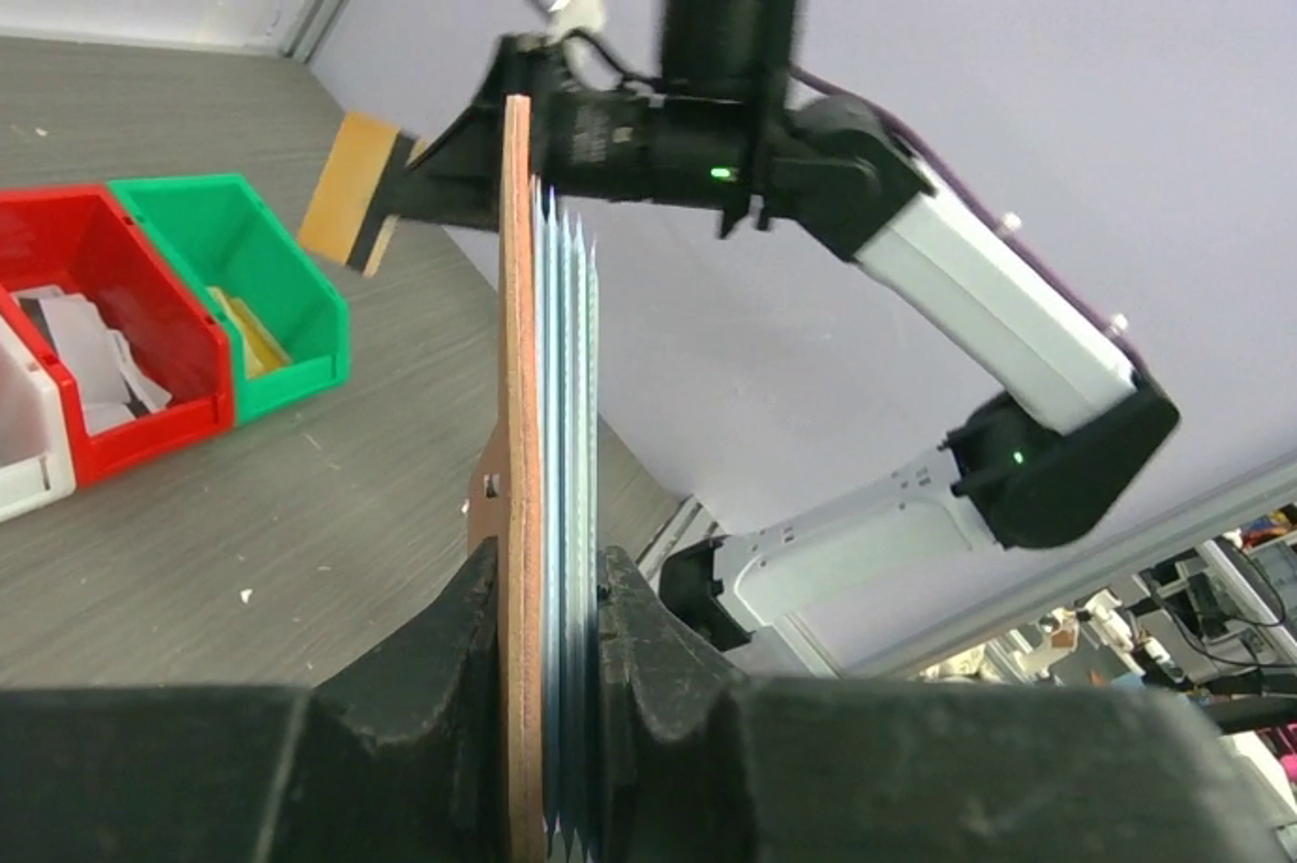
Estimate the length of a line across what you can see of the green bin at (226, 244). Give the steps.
Physical size ≈ 18.5 cm
Opposite edges: (190, 177), (309, 397)
Size in pixels = √((309 - 190)² + (397 - 177)²) = 250 px
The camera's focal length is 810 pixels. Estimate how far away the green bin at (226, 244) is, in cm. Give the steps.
Depth = focal length × physical size / size in pixels = 810 × 18.5 / 250 = 59.9 cm
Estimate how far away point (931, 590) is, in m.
0.90
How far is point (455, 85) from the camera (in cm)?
92.3
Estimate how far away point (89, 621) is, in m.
0.46
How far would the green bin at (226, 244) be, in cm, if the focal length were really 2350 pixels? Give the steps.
Depth = focal length × physical size / size in pixels = 2350 × 18.5 / 250 = 173.9 cm
